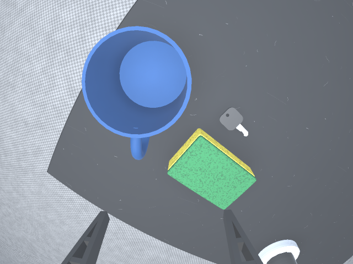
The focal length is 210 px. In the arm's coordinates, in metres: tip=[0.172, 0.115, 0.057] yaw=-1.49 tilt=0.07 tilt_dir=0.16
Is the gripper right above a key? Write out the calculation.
Key: at (232, 120)
Going straight down, the gripper lands at: (176, 124)
Error right in the image ≈ 0.069 m
Error up in the image ≈ 0.003 m
Image right, in the arm's axes = (cos(yaw), sin(yaw)) = (cos(-1.49), sin(-1.49)) = (0.081, -0.997)
Image up, in the arm's axes = (-sin(yaw), cos(yaw)) = (0.997, 0.081)
Move = error right · image right + error up · image up = 0.069 · (0.081, -0.997) + 0.003 · (0.997, 0.081) = (0.009, -0.069) m
Goal = tip + move = (0.172, 0.115) + (0.009, -0.069) = (0.181, 0.046) m
Length of the move = √(0.009² + (-0.069)²) = 0.070 m
Lined up (within 0.02 m)? 0.070 ≥ 0.02, so no
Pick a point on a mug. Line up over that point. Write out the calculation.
Mug: at (136, 84)
Going straight down, the gripper lands at: (176, 124)
Error right in the image ≈ -0.043 m
Error up in the image ≈ 0.053 m
Image right, in the arm's axes = (cos(yaw), sin(yaw)) = (cos(-1.49), sin(-1.49)) = (0.081, -0.997)
Image up, in the arm's axes = (-sin(yaw), cos(yaw)) = (0.997, 0.081)
Move = error right · image right + error up · image up = -0.043 · (0.081, -0.997) + 0.053 · (0.997, 0.081) = (0.049, 0.047) m
Goal = tip + move = (0.172, 0.115) + (0.049, 0.047) = (0.221, 0.162) m
Length of the move = √(0.049² + 0.047²) = 0.068 m
Lined up before the move (within 0.02 m)? 0.068 ≥ 0.02, so no
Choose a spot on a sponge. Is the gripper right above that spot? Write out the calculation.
Sponge: at (211, 170)
Going straight down, the gripper lands at: (176, 124)
Error right in the image ≈ 0.038 m
Error up in the image ≈ -0.047 m
Image right, in the arm's axes = (cos(yaw), sin(yaw)) = (cos(-1.49), sin(-1.49)) = (0.081, -0.997)
Image up, in the arm's axes = (-sin(yaw), cos(yaw)) = (0.997, 0.081)
Move = error right · image right + error up · image up = 0.038 · (0.081, -0.997) + (-0.047) · (0.997, 0.081) = (-0.044, -0.042) m
Goal = tip + move = (0.172, 0.115) + (-0.044, -0.042) = (0.128, 0.073) m
Length of the move = √((-0.044)² + (-0.042)²) = 0.061 m
Lined up (within 0.02 m)? 0.061 ≥ 0.02, so no
